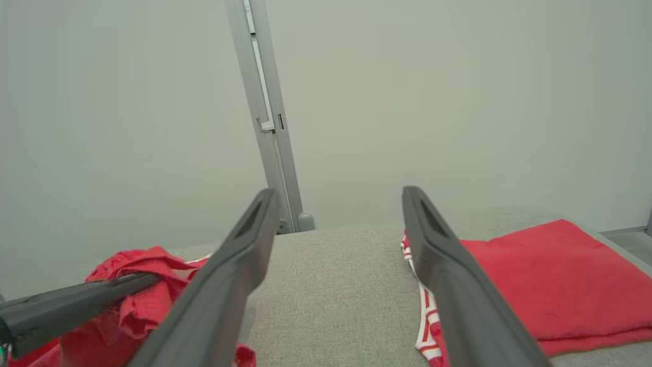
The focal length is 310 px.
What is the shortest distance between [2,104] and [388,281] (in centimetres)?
88.7

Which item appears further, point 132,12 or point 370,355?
point 132,12

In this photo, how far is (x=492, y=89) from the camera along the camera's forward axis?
2.159 feet

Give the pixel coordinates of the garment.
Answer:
[141,261]

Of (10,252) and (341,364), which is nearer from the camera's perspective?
(341,364)

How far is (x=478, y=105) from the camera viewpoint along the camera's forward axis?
67.1 cm

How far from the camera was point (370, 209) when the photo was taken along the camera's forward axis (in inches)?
29.99

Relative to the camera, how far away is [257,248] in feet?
0.284

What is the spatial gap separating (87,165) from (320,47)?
593 mm

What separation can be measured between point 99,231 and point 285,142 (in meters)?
0.514

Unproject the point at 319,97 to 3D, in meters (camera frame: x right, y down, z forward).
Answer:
(-0.014, -0.188, 0.671)

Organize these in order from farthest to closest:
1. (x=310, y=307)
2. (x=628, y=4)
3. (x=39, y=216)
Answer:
(x=39, y=216)
(x=628, y=4)
(x=310, y=307)

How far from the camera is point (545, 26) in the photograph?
0.608 metres

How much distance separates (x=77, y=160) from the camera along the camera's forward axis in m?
0.701

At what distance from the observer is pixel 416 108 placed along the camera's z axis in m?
0.676

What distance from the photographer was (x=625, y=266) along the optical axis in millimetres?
251

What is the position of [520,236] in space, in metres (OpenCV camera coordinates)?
(0.204, 0.055, 0.323)

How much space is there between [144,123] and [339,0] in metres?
0.492

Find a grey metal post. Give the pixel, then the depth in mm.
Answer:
[260, 91], 666 mm
